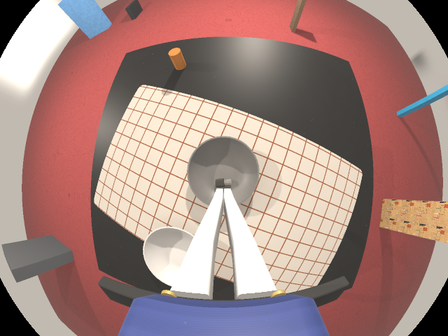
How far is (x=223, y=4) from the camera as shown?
1209 mm

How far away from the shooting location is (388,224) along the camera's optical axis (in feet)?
2.47

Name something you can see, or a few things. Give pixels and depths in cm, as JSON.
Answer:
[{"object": "cylinder", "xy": [177, 58], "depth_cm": 32.0}, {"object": "bowl", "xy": [224, 166], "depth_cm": 32.9}, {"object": "plug", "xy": [223, 182], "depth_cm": 31.3}]

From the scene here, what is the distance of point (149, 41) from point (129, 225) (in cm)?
187.6

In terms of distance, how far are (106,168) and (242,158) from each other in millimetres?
372

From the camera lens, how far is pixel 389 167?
35.72 inches

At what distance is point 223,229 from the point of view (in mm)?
320

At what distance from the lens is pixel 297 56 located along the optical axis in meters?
0.35

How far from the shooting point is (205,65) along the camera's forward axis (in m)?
0.36

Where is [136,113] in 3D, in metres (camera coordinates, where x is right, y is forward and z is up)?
(-0.239, 0.361, 0.149)

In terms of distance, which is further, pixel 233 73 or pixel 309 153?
pixel 233 73

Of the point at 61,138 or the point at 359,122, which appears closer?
the point at 359,122

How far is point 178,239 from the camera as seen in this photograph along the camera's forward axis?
0.32 meters

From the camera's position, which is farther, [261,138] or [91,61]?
[91,61]

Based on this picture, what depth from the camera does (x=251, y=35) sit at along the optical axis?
1.11m

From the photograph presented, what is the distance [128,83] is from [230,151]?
0.40m

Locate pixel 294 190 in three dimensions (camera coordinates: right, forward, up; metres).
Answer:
(0.159, 0.319, -0.049)

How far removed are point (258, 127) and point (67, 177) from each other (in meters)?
1.98
